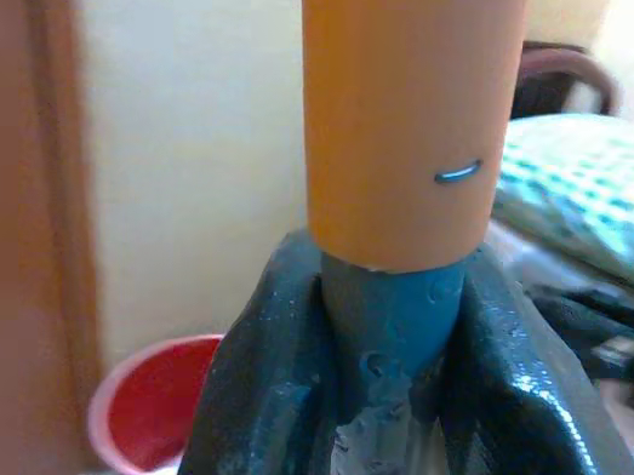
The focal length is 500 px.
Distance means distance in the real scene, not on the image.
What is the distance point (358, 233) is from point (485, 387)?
0.025 metres

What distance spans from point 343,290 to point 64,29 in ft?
1.874

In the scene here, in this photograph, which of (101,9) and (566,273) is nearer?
(101,9)

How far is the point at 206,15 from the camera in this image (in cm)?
60.5

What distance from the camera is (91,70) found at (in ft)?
1.828

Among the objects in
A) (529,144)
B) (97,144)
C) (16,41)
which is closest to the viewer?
(16,41)

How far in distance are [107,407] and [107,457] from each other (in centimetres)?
9.9

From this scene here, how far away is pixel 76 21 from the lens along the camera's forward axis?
1.705 ft

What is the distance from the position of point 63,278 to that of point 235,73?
1.189 ft

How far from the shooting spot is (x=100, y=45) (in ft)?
1.802

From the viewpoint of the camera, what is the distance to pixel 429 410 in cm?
7.5

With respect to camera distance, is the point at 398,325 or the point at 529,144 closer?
the point at 398,325

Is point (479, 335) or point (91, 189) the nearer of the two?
point (479, 335)

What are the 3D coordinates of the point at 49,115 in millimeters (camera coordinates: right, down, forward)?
(-298, -136, 550)

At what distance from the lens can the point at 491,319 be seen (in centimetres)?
6.4

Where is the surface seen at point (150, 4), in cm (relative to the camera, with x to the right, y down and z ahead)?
(-19.0, -26.8, 55.9)

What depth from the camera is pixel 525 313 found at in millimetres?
65

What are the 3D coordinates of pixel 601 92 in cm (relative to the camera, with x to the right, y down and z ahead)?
(65.7, -33.3, 109.4)

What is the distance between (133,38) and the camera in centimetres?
56.8

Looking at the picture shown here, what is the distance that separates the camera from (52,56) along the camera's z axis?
521 mm

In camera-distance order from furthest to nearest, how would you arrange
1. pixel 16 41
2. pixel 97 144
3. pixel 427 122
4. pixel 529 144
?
pixel 529 144, pixel 97 144, pixel 16 41, pixel 427 122

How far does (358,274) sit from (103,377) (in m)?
0.854

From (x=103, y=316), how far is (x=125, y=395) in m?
0.122
